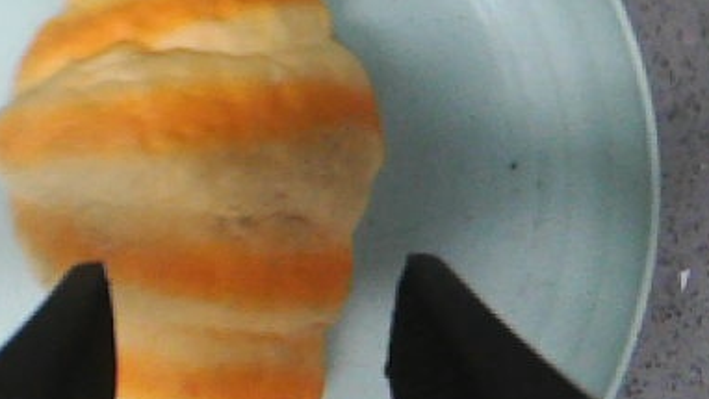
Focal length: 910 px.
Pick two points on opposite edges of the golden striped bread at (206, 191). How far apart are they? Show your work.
True size ~ 7.9 cm
Edges: (38, 270), (376, 113)
Apparent size = sqrt((376 - 38)**2 + (270 - 113)**2) = 373 px
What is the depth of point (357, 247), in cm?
22.6
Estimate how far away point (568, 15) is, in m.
0.224
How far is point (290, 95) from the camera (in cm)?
18.3
